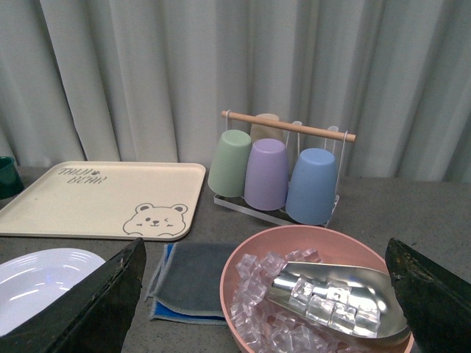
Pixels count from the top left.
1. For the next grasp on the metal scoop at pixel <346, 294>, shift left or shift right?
right
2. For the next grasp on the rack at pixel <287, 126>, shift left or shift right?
right
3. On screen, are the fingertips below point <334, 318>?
no
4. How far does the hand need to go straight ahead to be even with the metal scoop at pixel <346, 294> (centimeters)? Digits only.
13.3
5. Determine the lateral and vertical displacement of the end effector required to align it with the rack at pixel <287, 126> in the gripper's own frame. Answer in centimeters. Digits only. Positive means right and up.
[8.1, -10.8]
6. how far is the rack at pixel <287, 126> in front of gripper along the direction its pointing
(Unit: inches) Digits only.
16.5
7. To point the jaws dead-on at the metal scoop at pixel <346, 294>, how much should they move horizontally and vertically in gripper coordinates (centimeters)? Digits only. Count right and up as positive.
[11.0, -19.2]
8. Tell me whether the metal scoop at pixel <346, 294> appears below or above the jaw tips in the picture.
below
